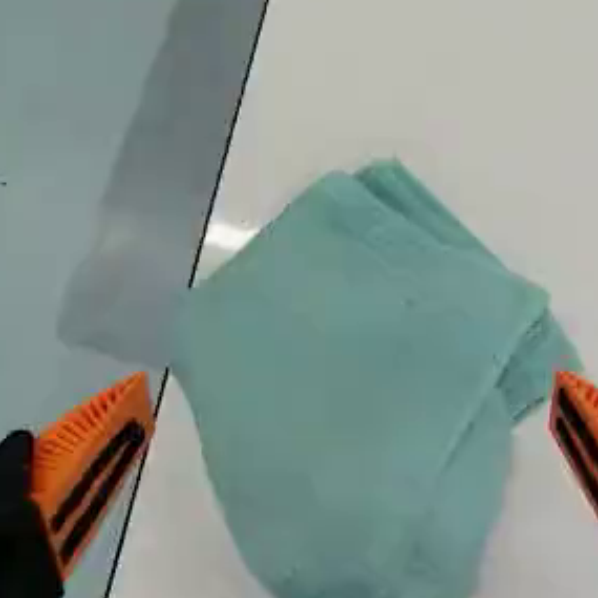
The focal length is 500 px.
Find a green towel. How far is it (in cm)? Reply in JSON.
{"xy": [406, 359], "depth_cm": 23.7}
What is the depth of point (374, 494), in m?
0.222
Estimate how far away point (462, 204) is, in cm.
29.0
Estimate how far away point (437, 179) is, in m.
0.294
